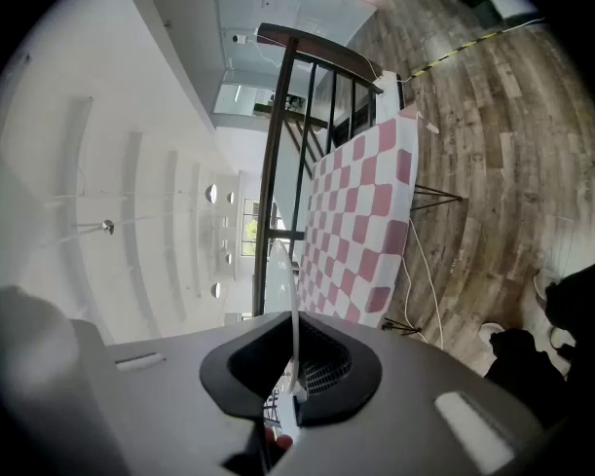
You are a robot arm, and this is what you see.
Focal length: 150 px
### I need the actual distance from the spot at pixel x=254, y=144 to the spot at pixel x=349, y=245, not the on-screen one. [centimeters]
About 384.7 cm.

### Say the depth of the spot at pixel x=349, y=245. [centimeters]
46.4 cm or so.

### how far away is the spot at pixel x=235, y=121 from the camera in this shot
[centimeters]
The spot at pixel x=235, y=121 sits about 255.9 cm away.

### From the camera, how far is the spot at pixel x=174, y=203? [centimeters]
Roughly 330.7 cm from the viewpoint.

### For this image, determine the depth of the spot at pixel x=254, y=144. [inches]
Looks like 127.2 in.

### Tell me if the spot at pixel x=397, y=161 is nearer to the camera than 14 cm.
no

